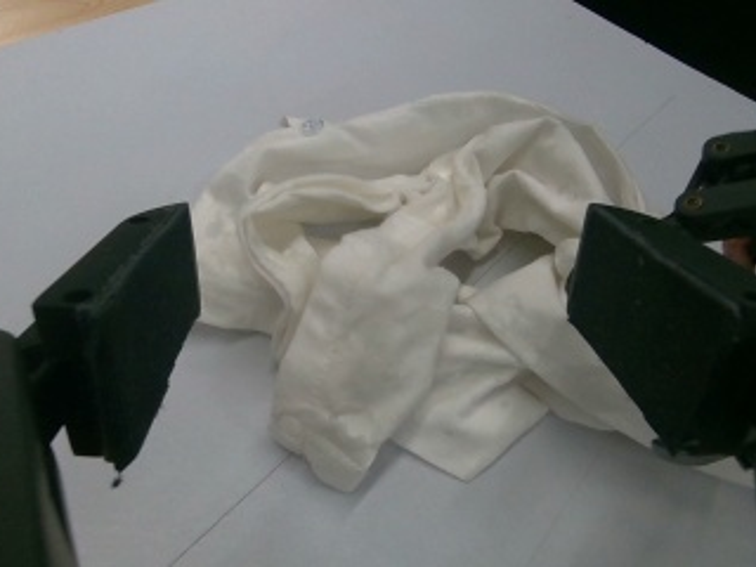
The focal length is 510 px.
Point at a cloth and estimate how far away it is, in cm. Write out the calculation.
Pixel: (346, 216)
Edges: (406, 104), (442, 468)
Size in pixels = √((442 − 406)² + (468 − 104)²) = 366 px
Actual size ≈ 17.1 cm
Depth = focal length × actual size ÷ size in pixels = 510 × 17.1 ÷ 366 = 23.8 cm
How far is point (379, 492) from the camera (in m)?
0.20
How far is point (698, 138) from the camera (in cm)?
36.7
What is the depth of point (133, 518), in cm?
17.6
